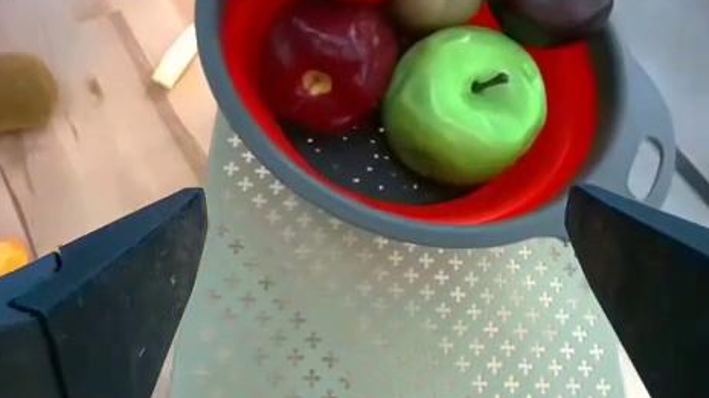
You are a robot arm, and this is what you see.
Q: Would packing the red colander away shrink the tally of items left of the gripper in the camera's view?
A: no
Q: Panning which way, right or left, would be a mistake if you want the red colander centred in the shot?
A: left
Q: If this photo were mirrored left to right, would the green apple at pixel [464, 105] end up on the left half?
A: yes
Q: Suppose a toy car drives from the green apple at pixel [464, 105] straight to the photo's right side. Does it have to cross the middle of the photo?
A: no
